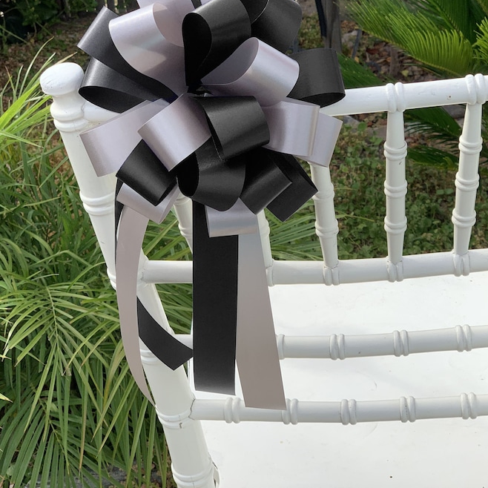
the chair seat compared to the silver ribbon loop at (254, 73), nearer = The silver ribbon loop.
